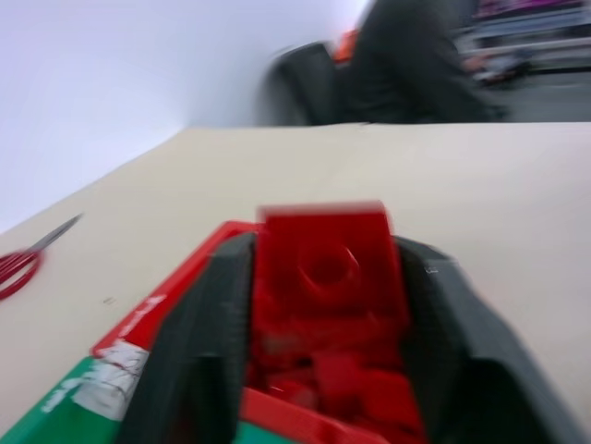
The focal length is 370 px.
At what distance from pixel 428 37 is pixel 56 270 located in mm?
899

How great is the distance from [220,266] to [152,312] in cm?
17.9

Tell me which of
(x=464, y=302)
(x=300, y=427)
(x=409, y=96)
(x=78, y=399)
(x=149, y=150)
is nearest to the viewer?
(x=464, y=302)

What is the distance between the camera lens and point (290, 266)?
3.21 inches

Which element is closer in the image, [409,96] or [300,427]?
[300,427]

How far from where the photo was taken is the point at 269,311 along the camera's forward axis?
8.0 cm

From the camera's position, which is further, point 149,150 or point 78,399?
point 149,150

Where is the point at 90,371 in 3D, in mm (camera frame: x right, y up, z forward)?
(-114, -83, 200)

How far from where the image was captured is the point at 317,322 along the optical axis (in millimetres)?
80

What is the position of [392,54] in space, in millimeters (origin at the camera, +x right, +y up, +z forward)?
(243, 421, 897)

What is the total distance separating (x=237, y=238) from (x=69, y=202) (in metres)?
0.635

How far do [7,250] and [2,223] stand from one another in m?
0.056

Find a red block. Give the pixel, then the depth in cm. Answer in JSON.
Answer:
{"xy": [324, 269], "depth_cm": 8.1}

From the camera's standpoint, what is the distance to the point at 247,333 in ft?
0.248

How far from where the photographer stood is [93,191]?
63.0 centimetres

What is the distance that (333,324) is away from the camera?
0.260ft

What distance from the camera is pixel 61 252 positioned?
0.461 meters

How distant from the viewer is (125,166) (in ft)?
2.360
